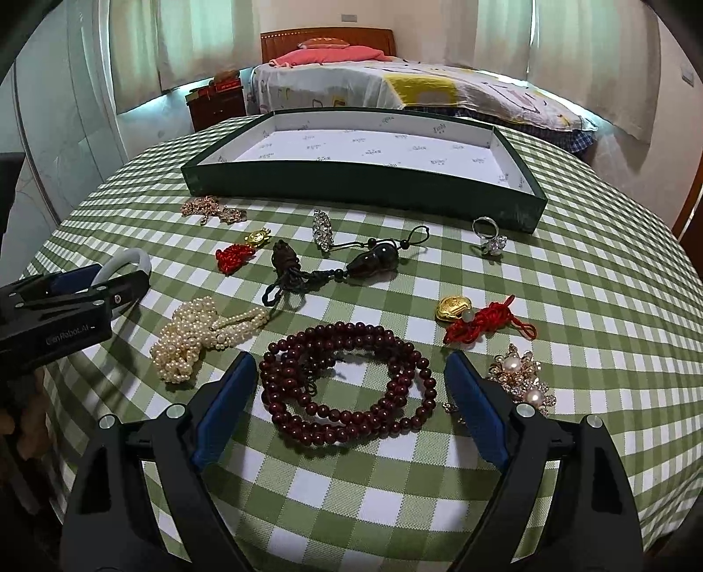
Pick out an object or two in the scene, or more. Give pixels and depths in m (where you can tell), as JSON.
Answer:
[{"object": "red knot charm", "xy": [234, 254], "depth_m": 0.166}, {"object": "silver ring", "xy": [487, 234]}, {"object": "dark gourd pendant", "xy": [374, 262], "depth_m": 0.152}, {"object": "gold chain", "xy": [210, 209]}, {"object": "pearl strand", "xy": [198, 334]}, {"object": "empty dark green tray", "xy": [364, 181], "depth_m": 0.191}]

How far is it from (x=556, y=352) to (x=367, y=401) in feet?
0.363

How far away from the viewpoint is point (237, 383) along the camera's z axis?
9.1 cm

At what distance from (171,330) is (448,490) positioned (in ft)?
0.487

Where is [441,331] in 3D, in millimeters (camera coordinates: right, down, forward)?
(46, 24, 132)

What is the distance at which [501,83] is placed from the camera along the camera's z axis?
0.950 meters

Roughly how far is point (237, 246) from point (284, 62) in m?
2.225

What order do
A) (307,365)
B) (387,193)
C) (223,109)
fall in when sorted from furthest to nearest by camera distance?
(223,109) > (387,193) > (307,365)

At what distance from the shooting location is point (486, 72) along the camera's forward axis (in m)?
1.316

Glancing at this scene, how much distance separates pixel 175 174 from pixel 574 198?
527mm

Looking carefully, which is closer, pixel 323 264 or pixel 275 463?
pixel 275 463

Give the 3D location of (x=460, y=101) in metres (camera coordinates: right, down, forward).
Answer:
(0.296, -0.496, 0.571)

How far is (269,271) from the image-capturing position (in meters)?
0.164

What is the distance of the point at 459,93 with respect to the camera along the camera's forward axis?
0.555 metres

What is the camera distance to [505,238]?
160 mm

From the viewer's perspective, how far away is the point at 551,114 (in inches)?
30.57

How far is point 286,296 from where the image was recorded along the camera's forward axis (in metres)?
0.150

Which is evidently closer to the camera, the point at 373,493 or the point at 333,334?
the point at 373,493
